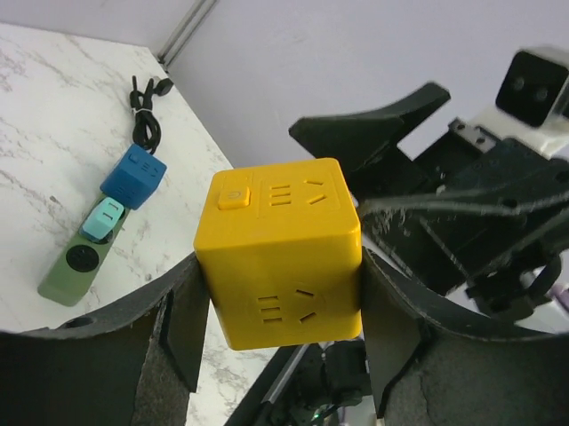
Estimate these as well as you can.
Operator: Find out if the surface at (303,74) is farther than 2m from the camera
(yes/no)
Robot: no
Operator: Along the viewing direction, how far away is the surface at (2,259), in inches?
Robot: 15.2in
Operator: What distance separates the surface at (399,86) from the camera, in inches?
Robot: 27.1in
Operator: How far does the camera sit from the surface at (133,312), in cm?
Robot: 8.2cm
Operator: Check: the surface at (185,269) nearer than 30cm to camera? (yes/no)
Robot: yes
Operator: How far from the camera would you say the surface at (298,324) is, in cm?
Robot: 13.9cm
